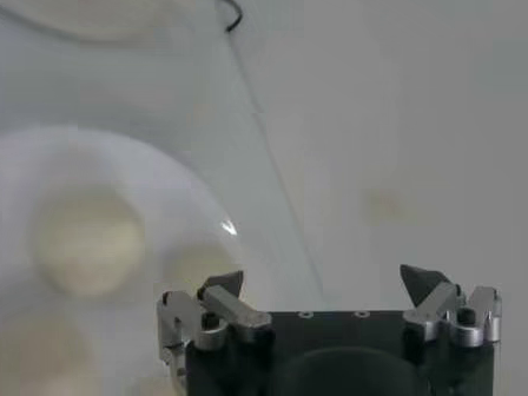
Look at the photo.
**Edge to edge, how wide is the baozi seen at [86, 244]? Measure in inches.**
3.3in

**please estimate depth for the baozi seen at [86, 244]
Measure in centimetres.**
30.1cm

